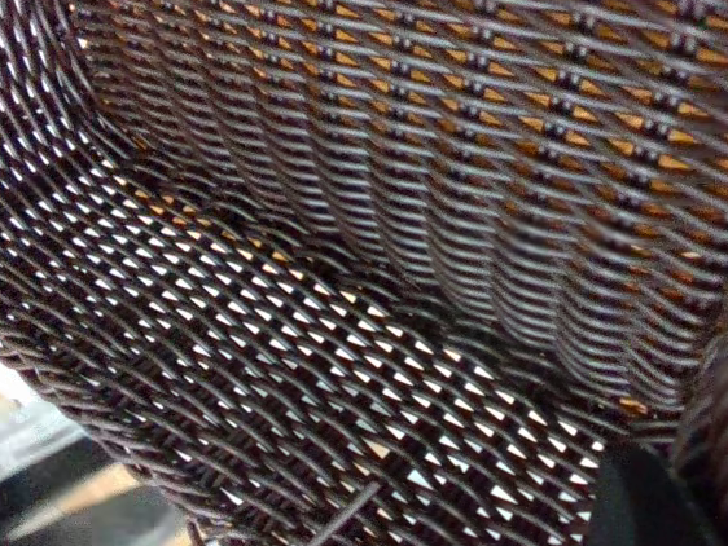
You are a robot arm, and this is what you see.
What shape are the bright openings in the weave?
Small and roughly triangular
Which has the larger distance to the camera, point [596, 326] or point [211, 148]?
point [211, 148]
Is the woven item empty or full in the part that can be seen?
The part of the woven item in view looks empty.
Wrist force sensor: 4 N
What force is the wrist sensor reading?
4 N
Let me know the depth of point [321, 299]. [meters] Round it. Number only.
0.29
Depth reading at the spot at [667, 137] in meters? Round it. Number only.
0.22
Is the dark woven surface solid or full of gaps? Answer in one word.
Gaps
